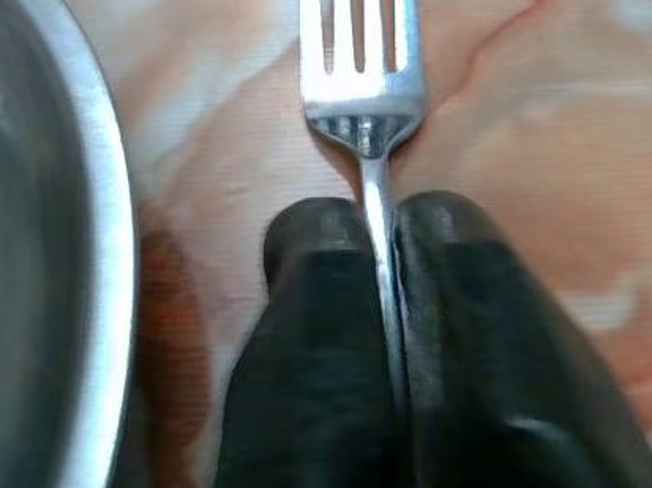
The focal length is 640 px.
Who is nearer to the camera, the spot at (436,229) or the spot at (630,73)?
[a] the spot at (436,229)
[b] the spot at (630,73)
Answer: [a]
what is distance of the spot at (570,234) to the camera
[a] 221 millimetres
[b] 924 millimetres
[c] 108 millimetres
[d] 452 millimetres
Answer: [c]
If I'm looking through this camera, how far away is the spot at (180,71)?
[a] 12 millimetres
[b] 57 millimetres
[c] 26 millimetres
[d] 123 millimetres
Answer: [d]
